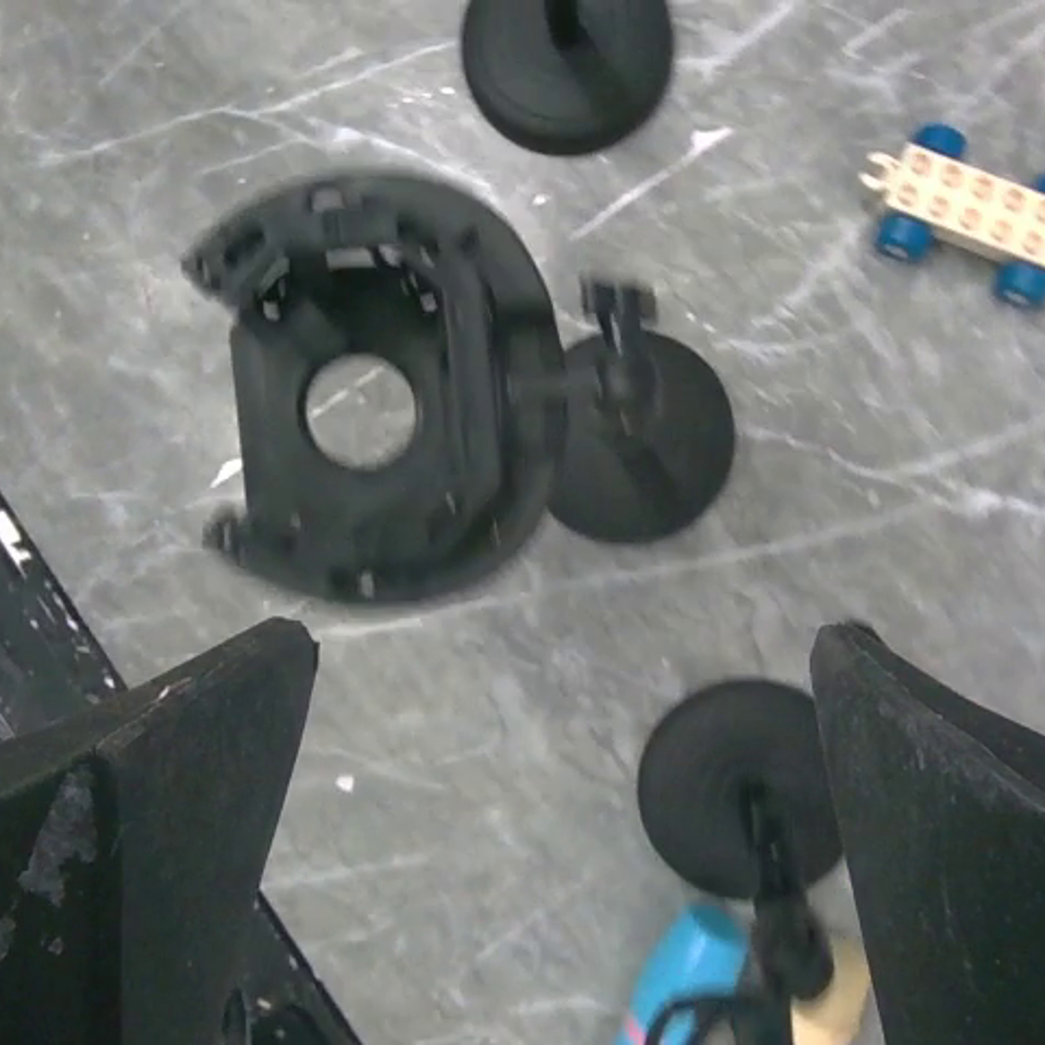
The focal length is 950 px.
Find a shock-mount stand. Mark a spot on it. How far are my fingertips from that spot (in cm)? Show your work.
Where the fingertips would meet: pixel (557, 637), depth ≈ 14.9 cm
Shock-mount stand: pixel (567, 59), depth ≈ 47.3 cm
Forward = object depth - fingertip depth = 47.3 - 14.9 = 32.4 cm
Right of the fingertips ≈ -0.8 cm
Down from the fingertips ≈ -24.9 cm
Straight-line distance = √(forward² + right² + down²) = √(32.4² + (-0.8)² + (-24.9)²) = 40.9 cm
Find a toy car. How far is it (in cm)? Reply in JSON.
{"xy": [959, 205], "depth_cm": 45.3}
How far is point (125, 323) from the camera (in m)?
0.504
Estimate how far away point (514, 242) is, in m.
0.225
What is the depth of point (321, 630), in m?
0.503
